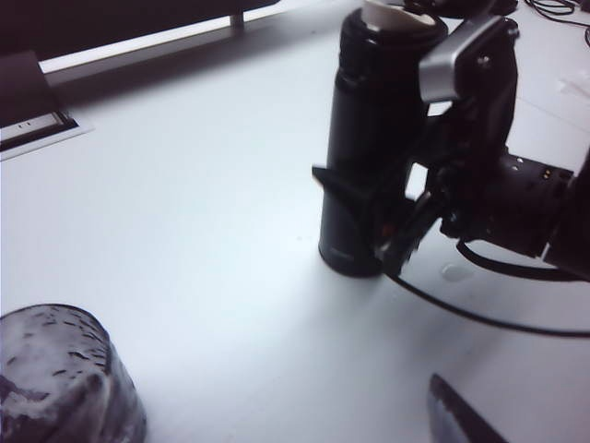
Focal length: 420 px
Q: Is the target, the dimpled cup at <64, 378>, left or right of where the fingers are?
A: left
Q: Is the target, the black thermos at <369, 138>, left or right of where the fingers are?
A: right
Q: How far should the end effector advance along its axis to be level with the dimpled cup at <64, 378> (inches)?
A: 2.9
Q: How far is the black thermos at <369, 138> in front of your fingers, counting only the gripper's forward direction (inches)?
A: 7.4
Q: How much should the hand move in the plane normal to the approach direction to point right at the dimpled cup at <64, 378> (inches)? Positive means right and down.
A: [-4.1, 3.3]
